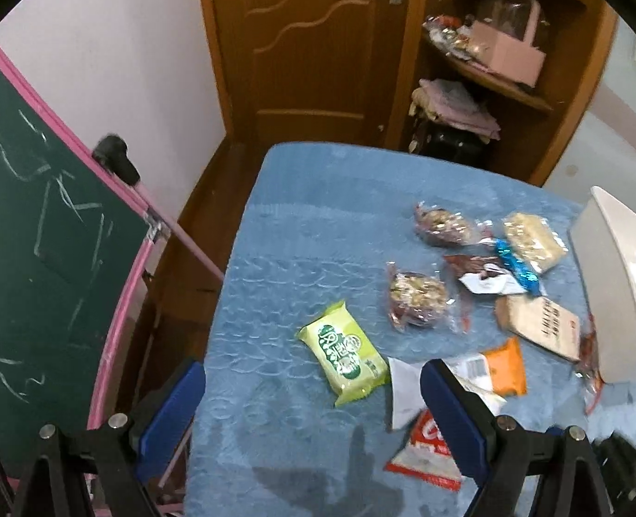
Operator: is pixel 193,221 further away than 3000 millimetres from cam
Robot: no
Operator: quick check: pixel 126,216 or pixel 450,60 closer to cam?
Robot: pixel 126,216
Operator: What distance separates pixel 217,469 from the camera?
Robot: about 153 millimetres
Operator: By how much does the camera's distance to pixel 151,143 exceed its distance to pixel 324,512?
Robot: about 656 millimetres
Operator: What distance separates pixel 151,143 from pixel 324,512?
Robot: about 1041 millimetres
